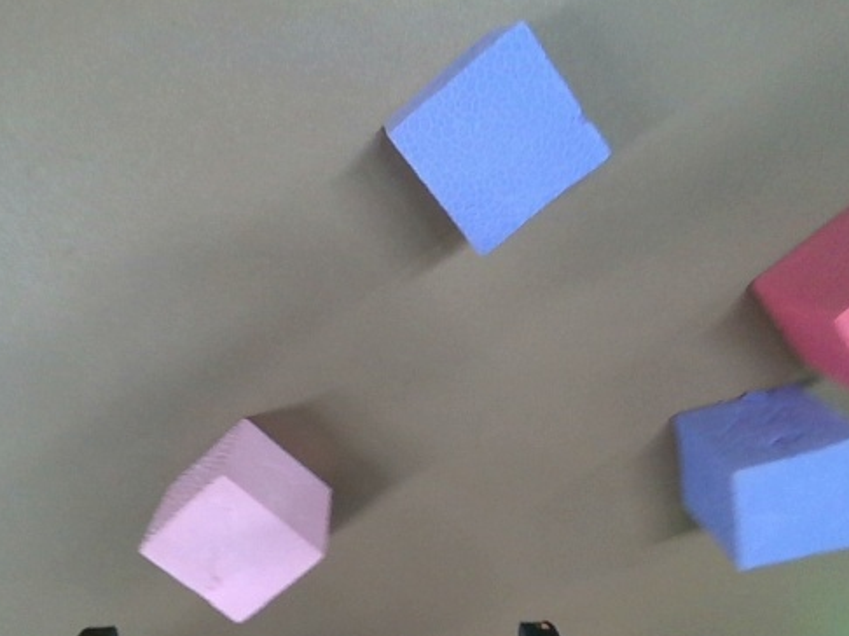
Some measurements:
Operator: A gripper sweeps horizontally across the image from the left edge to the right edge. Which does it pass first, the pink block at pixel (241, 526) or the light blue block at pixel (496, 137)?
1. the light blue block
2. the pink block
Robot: 2
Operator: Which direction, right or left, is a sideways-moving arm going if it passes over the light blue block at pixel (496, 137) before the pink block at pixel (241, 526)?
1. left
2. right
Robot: 1
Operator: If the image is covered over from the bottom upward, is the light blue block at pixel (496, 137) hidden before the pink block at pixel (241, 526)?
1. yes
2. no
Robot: 2
